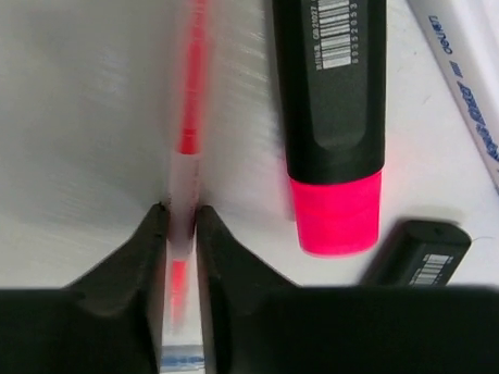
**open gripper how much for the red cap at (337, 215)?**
roughly 2.5 centimeters

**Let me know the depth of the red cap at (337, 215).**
roughly 12.7 centimeters

